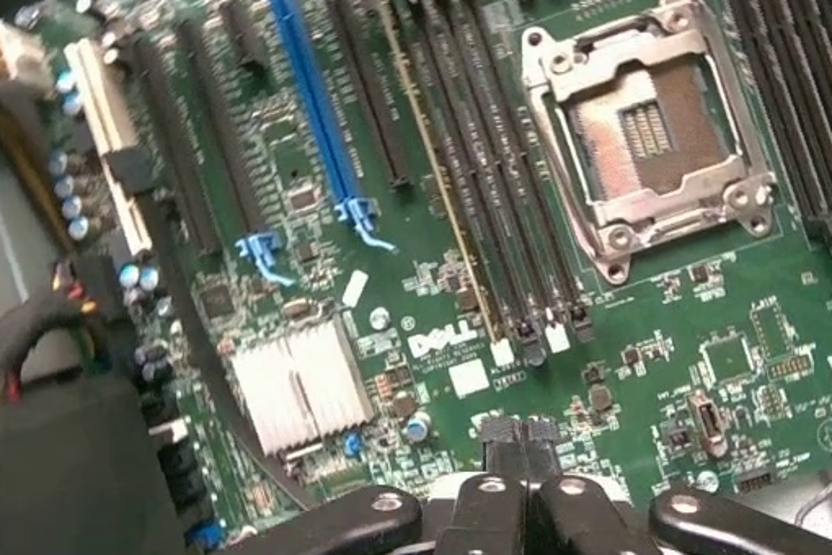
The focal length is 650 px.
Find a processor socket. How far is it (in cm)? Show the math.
Location: (650, 139)
Edges: (610, 24), (684, 235)
Apparent size = √((684 - 610)² + (235 - 24)²) = 224 px
Real size ≈ 8.3 cm
Depth = focal length · real size / apparent size = 650 · 8.3 / 224 = 24.1 cm
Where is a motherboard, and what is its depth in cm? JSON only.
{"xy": [501, 147], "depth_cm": 24.5}
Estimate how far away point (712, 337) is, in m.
0.244
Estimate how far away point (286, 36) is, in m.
0.246
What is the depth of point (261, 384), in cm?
24.7
